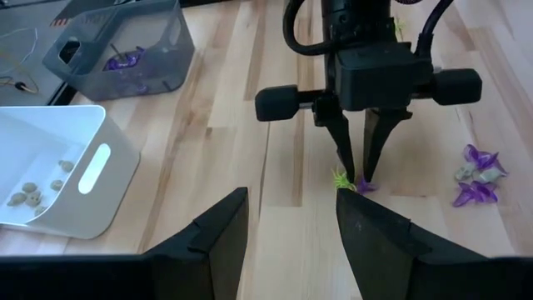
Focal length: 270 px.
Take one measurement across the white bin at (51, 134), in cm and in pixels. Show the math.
Actual size ≈ 15.0 cm
Opposite edges: (69, 106), (69, 236)
Size in the image = 236 - 106 = 130 px
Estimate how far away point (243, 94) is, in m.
0.38
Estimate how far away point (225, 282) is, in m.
0.07
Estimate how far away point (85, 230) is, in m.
0.28
